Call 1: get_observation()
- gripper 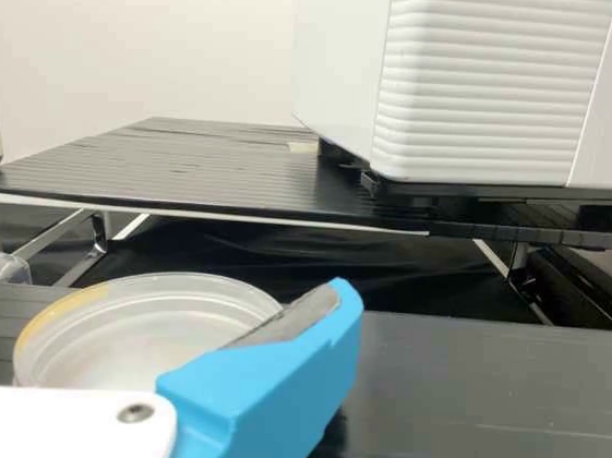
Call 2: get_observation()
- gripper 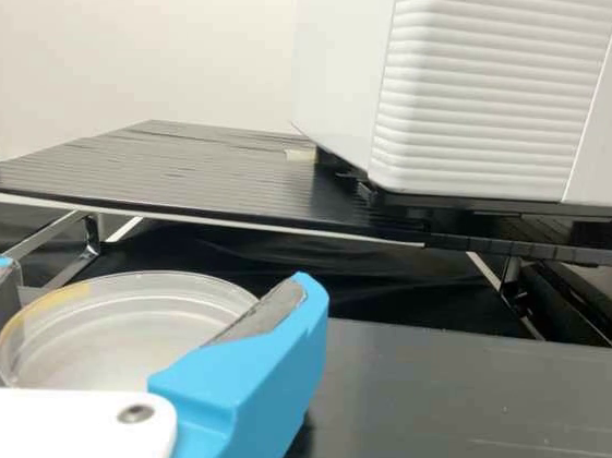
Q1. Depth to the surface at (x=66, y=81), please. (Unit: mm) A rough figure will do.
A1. The distance from the camera to the surface at (x=66, y=81) is 966 millimetres.

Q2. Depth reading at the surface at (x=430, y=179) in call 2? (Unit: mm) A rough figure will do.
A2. The camera sees the surface at (x=430, y=179) in call 2 at a depth of 320 millimetres.

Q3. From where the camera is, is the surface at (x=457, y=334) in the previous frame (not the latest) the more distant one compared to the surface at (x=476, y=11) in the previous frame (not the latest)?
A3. no

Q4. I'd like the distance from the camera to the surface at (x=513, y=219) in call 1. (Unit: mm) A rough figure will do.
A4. Looking through the camera, the surface at (x=513, y=219) in call 1 is about 399 millimetres away.

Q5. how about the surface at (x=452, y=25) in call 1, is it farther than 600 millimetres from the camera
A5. no

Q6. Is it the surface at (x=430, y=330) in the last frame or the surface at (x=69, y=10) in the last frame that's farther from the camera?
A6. Of the pair the surface at (x=430, y=330) in the last frame and the surface at (x=69, y=10) in the last frame, the one farther out is the surface at (x=69, y=10) in the last frame.

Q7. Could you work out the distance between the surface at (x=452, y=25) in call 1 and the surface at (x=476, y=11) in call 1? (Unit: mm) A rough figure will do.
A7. Measured in 3D, the distance from the surface at (x=452, y=25) in call 1 to the surface at (x=476, y=11) in call 1 is 15 millimetres.

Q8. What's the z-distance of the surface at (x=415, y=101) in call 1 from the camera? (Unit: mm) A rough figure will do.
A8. The surface at (x=415, y=101) in call 1 lies at roughly 304 millimetres from the camera.

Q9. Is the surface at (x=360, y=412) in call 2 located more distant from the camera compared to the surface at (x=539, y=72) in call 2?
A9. no

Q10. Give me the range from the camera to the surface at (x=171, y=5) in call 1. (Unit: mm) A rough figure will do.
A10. Measured from the camera, the surface at (x=171, y=5) in call 1 is 920 millimetres away.

